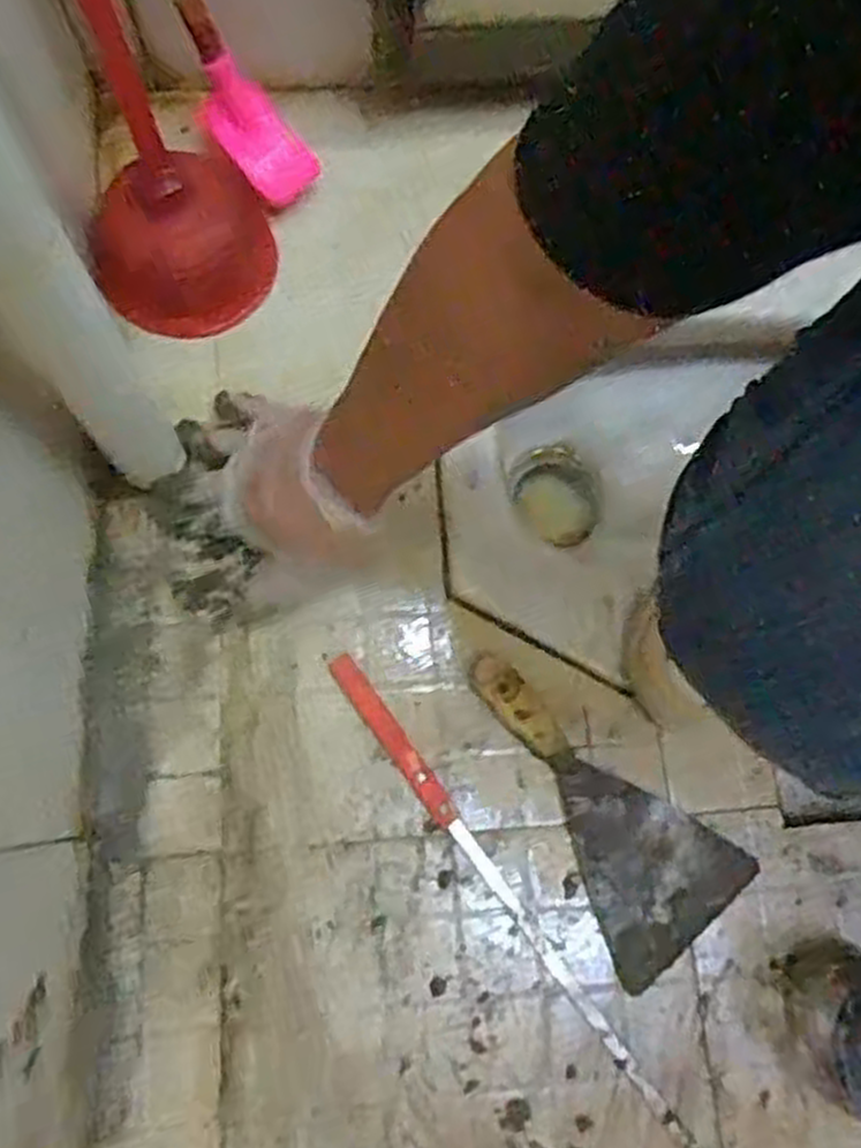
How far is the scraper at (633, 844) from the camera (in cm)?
59.2
